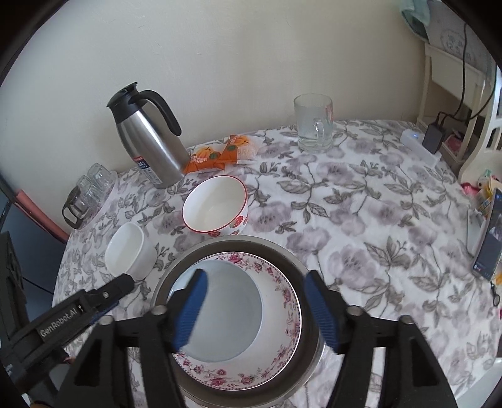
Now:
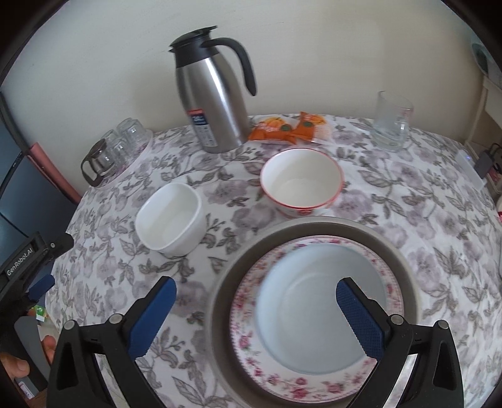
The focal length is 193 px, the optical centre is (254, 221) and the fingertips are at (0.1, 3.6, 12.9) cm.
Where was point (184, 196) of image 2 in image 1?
[135, 233]
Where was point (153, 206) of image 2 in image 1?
[116, 243]
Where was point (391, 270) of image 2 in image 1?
[286, 276]
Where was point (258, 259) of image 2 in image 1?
[178, 276]
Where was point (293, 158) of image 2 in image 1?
[212, 187]
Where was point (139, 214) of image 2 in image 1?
[107, 251]
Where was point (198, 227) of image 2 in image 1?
[147, 257]
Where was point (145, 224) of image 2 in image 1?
[112, 258]
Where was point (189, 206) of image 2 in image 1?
[137, 241]
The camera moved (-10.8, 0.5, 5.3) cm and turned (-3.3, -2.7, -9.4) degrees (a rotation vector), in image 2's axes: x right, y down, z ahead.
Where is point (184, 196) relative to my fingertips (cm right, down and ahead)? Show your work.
Same point in image 1: (135, 233)
Lens distortion: too large to triangulate
Estimated depth ≈ 30.0 cm
Right of the camera ≈ -11.4 cm
Down from the camera ≈ -4.0 cm
Offset = (right, down, depth) − fingertips = (-11.4, -4.0, 30.0) − (0.1, 3.6, 12.9) = (-11.5, -7.6, 17.1) cm
Is that point where the fingertips would close? no
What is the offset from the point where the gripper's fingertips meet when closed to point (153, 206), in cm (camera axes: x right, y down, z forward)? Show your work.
Same point in image 1: (116, 243)
Lens distortion: too large to triangulate
Estimated depth ≈ 29.0 cm
Right of the camera ≈ -16.8 cm
Down from the camera ≈ -2.5 cm
Offset = (right, down, depth) − fingertips = (-16.8, -2.5, 29.0) − (0.1, 3.6, 12.9) = (-16.9, -6.1, 16.1) cm
Is that point where the fingertips would close? no
